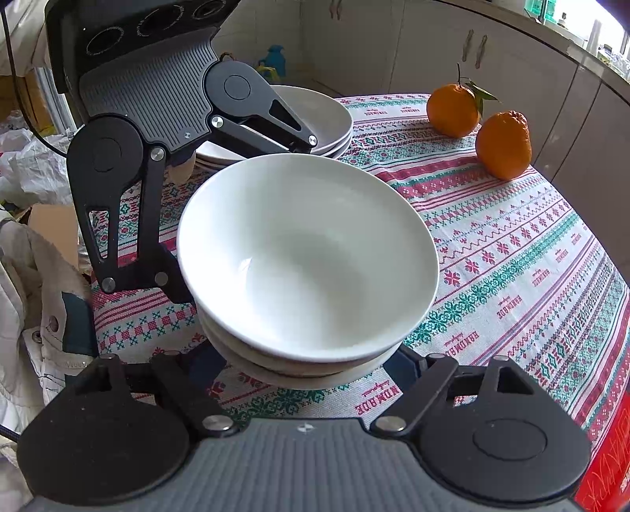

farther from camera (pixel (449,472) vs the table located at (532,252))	table located at (532,252)
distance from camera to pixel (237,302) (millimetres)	124
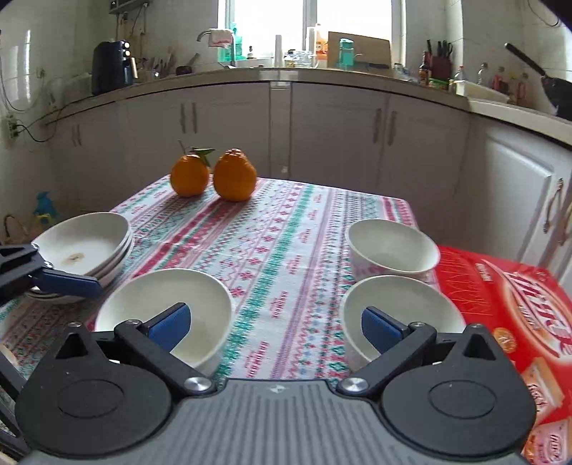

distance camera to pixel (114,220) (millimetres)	327
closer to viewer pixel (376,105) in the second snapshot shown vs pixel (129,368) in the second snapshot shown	pixel (129,368) in the second snapshot shown
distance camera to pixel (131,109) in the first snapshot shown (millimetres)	111
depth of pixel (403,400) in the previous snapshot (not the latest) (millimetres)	67
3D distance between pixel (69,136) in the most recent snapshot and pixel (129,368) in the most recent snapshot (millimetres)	1824
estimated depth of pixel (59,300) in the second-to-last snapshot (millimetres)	198
